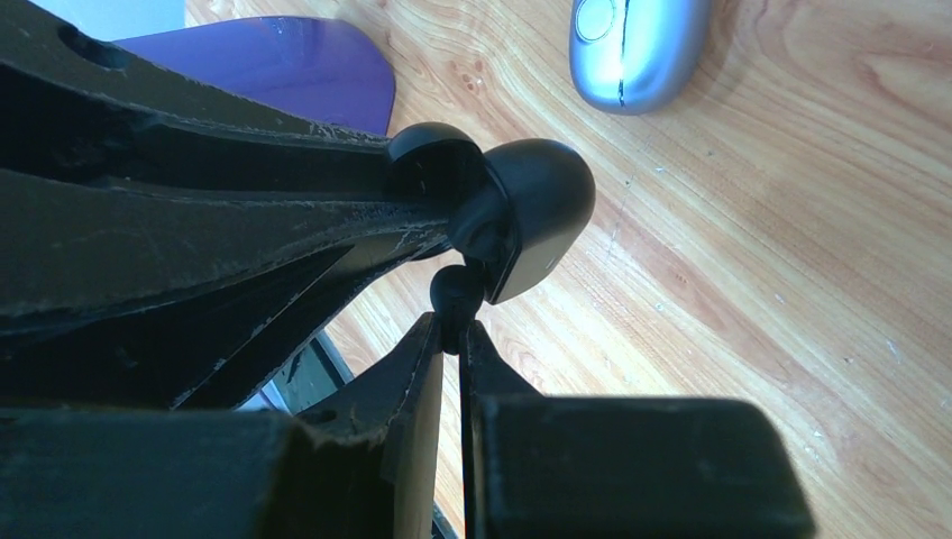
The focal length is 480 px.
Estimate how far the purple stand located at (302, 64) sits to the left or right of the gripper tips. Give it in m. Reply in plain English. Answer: About 0.087 m to the left.
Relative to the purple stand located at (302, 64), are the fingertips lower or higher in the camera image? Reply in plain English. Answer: In the camera image, the fingertips appear lower than the purple stand located at (302, 64).
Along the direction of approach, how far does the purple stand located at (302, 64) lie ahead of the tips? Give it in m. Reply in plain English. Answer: Approximately 0.171 m.
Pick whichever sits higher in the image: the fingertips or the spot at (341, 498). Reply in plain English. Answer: In the image, the fingertips appear higher than the spot at (341, 498).
